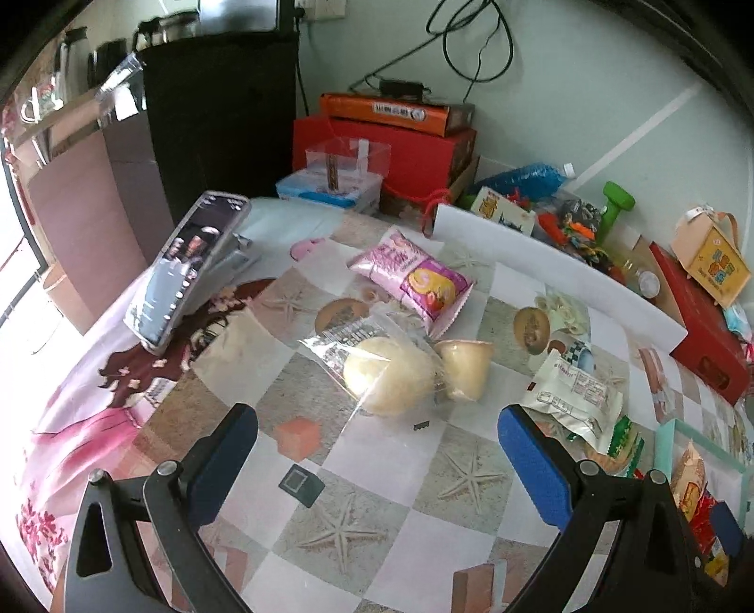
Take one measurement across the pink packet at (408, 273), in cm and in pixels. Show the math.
True size ≈ 9.2 cm
Opposite edges: (377, 246), (457, 315)
Apparent size = √((457 - 377)² + (315 - 246)²) = 106 px
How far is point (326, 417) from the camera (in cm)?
18.7
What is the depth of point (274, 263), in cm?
28.4
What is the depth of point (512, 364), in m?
0.22
